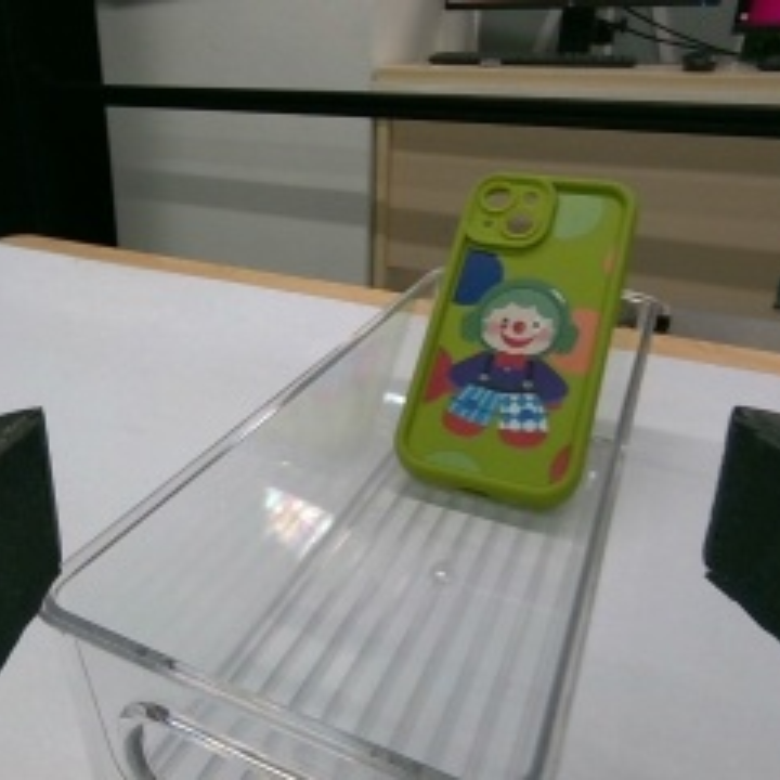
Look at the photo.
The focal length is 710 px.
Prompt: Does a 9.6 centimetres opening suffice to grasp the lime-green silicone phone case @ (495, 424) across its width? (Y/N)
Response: Y.

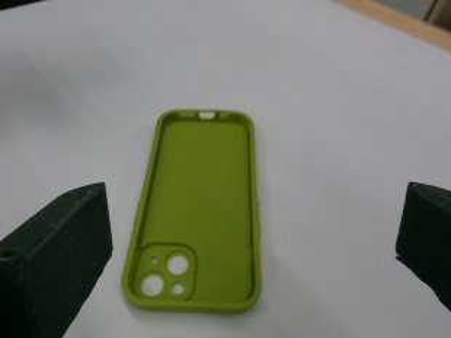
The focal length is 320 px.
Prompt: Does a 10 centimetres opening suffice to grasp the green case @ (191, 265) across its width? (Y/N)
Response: Y.

